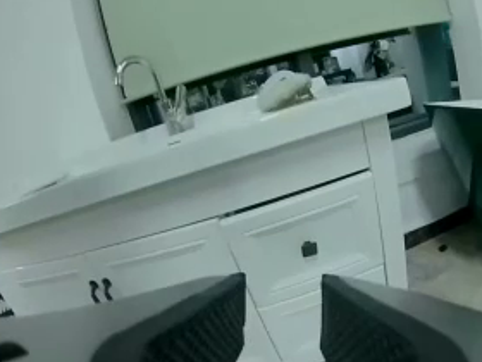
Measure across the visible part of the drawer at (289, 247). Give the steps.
Actual size ≈ 28.7 cm
Edges: (239, 264), (378, 218)
Size in the image = √((378 - 239)² + (264 - 218)²) = 146 px
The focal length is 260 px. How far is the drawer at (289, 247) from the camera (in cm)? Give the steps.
Depth = focal length × actual size / size in the image = 260 × 28.7 / 146 = 51.1 cm
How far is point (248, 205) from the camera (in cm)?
45.6
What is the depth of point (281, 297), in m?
0.503
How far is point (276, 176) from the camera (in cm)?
45.0
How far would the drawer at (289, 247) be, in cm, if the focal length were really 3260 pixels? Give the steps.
Depth = focal length × actual size / size in the image = 3260 × 28.7 / 146 = 640.8 cm
